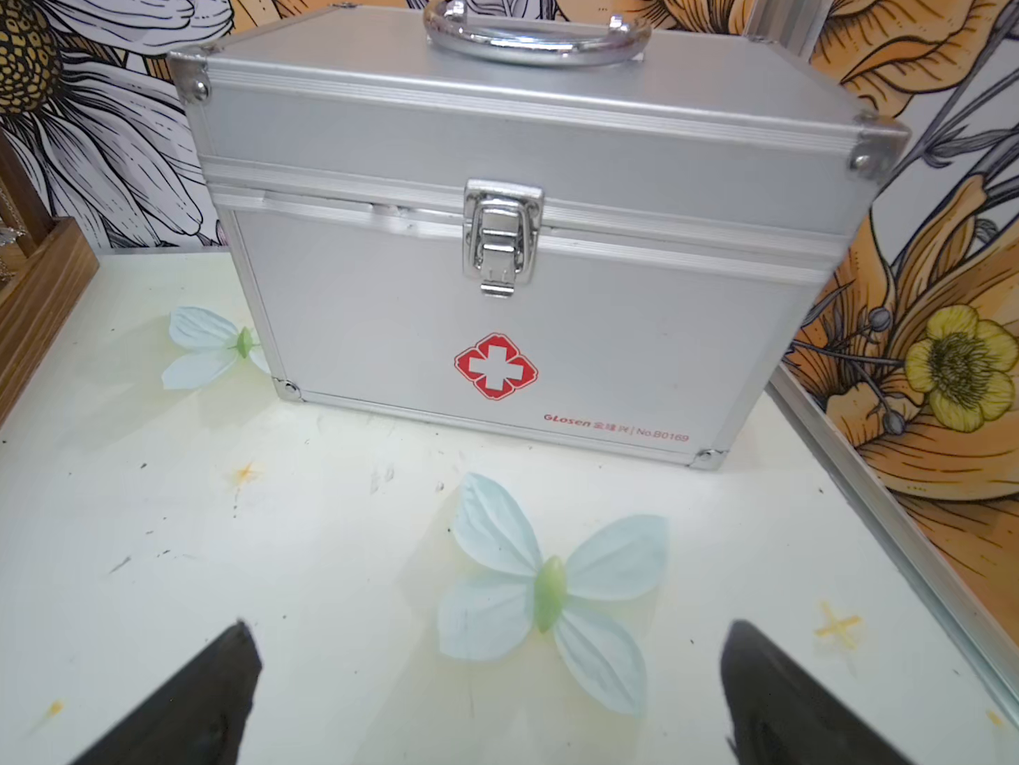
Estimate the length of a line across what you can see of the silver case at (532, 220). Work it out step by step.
Physical span ≈ 24.8 cm
Opposite edges: (202, 167), (831, 269)
Apparent span = sqrt((831 - 202)^2 + (269 - 167)^2) = 637 px
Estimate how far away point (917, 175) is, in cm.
28.3
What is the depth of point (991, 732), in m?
0.181
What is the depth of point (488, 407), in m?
0.252
